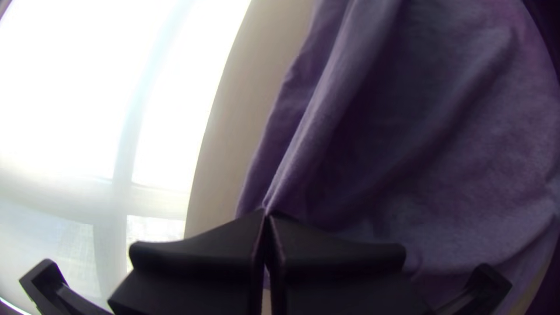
Does the point at (144, 125) sit beyond the 20cm mark from the camera? (yes/no) -> Yes
Which lies at the greater depth: the point at (171, 145) or the point at (233, 197)? -> The point at (171, 145)
What distance separates the point at (257, 11) from the camera? (in cm) -> Approx. 35.5cm
